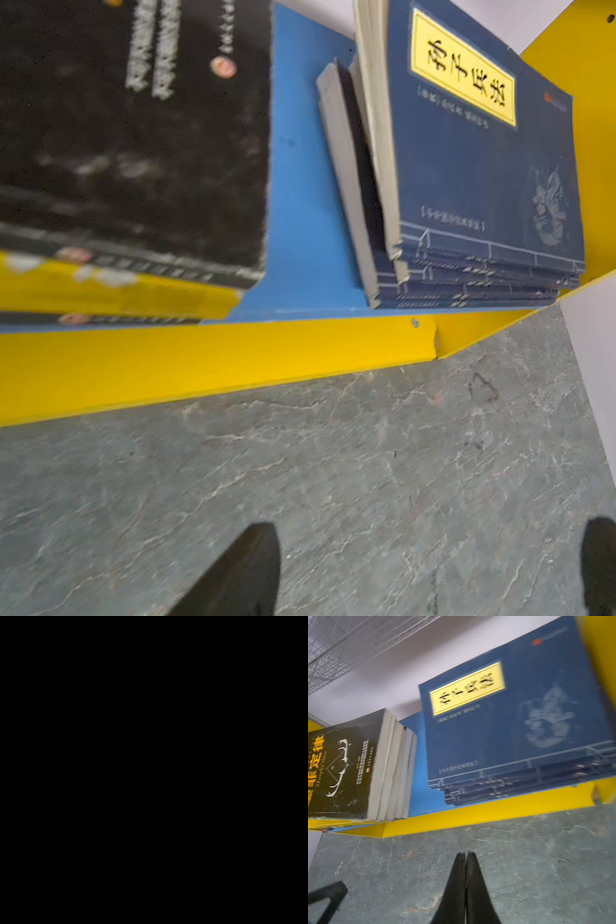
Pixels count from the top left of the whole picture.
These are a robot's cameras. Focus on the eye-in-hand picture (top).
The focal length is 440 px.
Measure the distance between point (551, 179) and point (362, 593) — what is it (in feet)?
1.019

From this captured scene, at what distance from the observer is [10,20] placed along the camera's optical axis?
120 millimetres

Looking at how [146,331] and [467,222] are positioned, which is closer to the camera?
[467,222]

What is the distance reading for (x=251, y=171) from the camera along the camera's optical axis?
13.7 centimetres

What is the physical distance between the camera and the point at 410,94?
21.2cm

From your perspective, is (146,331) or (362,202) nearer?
(362,202)

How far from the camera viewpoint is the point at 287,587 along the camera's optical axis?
0.306 m

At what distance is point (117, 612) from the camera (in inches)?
10.62

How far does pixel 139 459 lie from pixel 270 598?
8.84 inches

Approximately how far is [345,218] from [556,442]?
422 millimetres

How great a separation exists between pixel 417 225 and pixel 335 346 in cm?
19.2

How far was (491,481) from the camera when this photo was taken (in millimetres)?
417

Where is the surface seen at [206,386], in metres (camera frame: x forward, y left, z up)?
(0.322, 0.062, -0.049)

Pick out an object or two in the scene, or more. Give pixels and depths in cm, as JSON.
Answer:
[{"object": "books", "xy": [481, 138], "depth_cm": 23.7}]

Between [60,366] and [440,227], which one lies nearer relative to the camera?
[440,227]

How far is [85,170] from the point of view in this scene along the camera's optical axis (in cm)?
11.9

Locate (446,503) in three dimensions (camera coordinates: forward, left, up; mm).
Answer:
(384, -127, -167)

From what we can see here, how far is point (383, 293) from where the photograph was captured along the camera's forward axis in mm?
221
